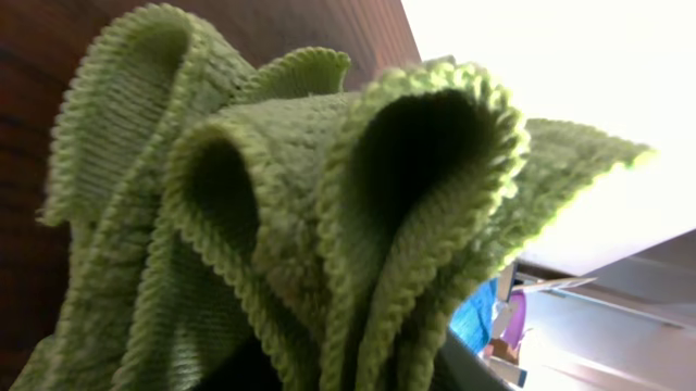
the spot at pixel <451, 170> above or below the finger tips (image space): above
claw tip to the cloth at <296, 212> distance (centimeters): 5.0
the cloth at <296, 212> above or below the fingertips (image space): above
